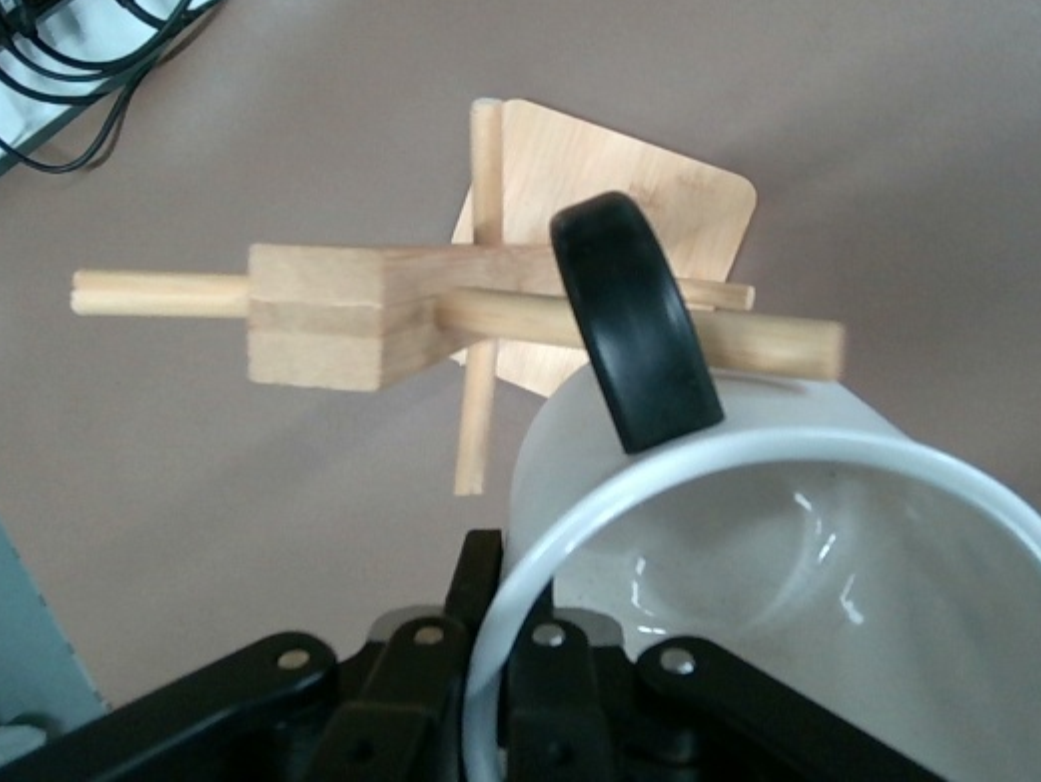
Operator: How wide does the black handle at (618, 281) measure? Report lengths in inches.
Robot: 0.6 inches
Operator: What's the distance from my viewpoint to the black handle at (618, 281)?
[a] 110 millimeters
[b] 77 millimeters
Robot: a
